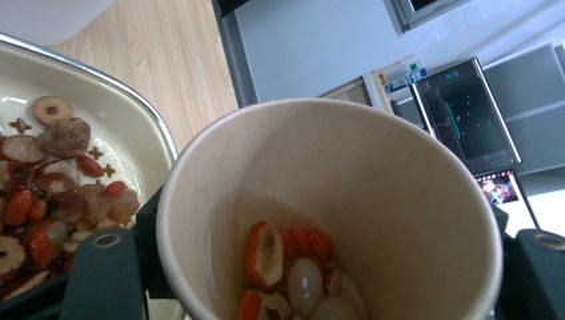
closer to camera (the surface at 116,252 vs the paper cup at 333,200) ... surface at 116,252
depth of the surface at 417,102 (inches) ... 65
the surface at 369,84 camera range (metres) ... 1.38
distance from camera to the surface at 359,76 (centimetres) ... 140
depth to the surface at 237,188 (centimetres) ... 10
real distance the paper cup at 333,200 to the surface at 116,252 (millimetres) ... 80
